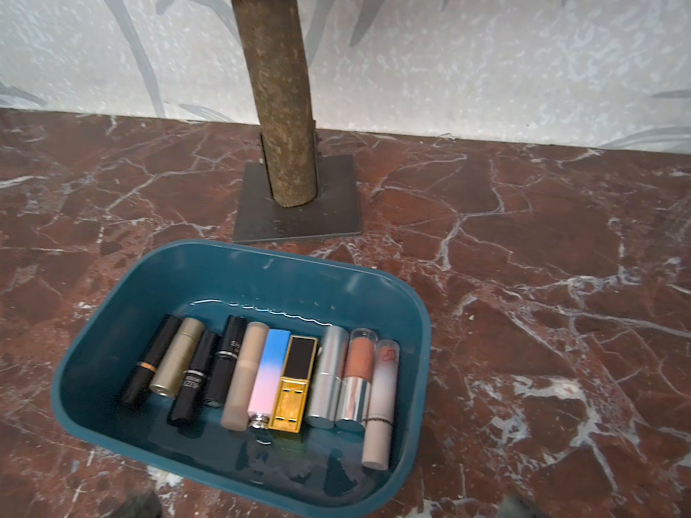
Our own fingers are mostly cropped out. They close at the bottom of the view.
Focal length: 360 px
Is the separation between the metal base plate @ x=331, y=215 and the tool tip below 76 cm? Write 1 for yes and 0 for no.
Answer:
1
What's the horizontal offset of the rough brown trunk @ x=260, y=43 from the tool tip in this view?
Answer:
Around 5.6 cm left.
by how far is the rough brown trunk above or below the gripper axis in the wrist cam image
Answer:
Nudge it 13.7 cm up.
